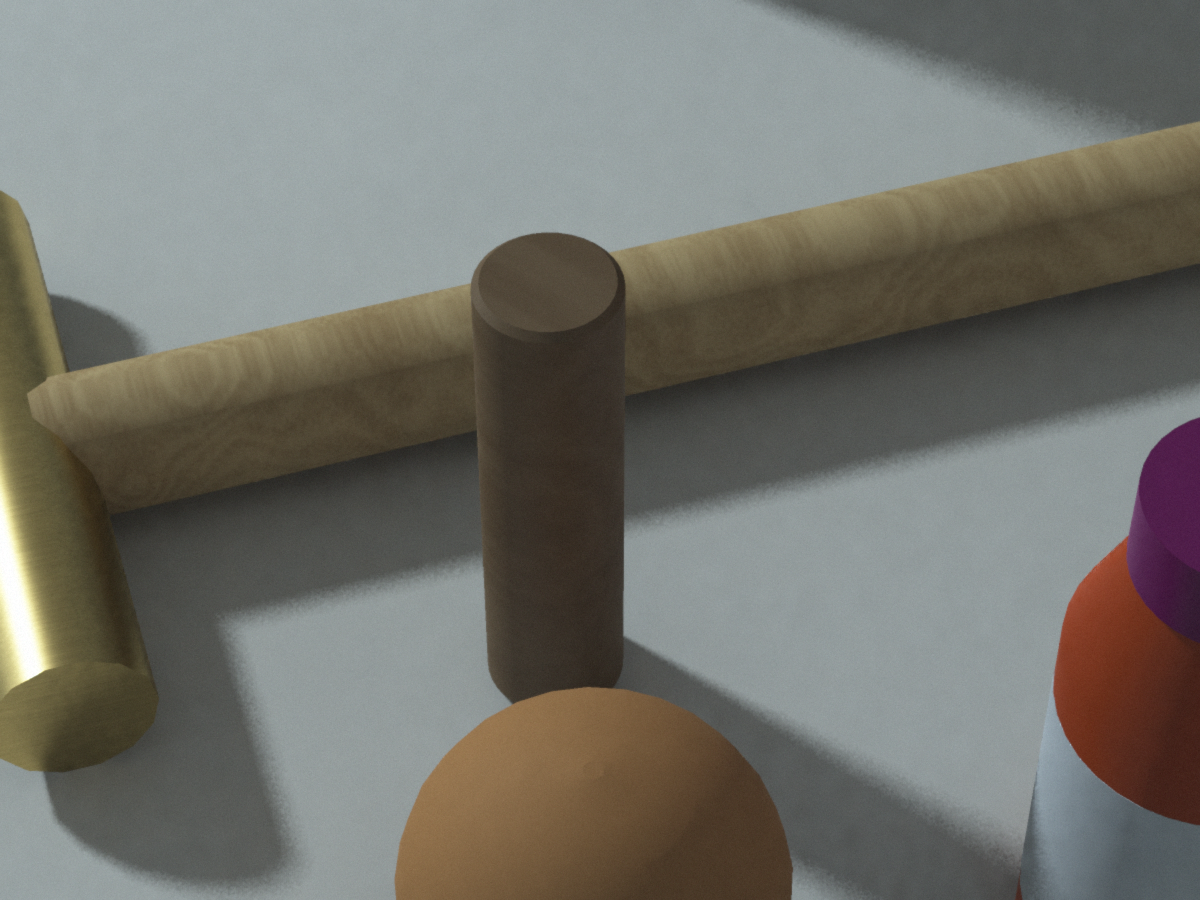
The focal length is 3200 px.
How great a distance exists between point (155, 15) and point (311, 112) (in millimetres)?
42

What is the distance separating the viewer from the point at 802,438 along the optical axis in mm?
552

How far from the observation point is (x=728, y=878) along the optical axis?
0.436m

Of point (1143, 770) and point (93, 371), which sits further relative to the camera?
point (93, 371)

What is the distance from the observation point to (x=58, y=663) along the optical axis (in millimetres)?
486

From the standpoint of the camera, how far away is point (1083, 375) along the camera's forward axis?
561mm

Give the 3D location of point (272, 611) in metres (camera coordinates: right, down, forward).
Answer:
(-0.054, 0.027, 0.527)

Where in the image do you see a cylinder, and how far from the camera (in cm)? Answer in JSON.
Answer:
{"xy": [551, 461], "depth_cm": 46.5}

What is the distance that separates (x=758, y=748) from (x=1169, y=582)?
11.8cm

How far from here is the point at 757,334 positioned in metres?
0.546

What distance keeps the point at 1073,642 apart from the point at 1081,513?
0.377ft

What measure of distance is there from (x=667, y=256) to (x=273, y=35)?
0.116m

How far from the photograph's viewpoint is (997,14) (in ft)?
2.048

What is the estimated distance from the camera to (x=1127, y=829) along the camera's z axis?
0.431 m

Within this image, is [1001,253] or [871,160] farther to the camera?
[871,160]

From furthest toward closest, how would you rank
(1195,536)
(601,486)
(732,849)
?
(601,486)
(732,849)
(1195,536)

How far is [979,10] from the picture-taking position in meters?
0.625

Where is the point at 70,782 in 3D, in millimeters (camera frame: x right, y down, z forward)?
(-83, 52, 504)
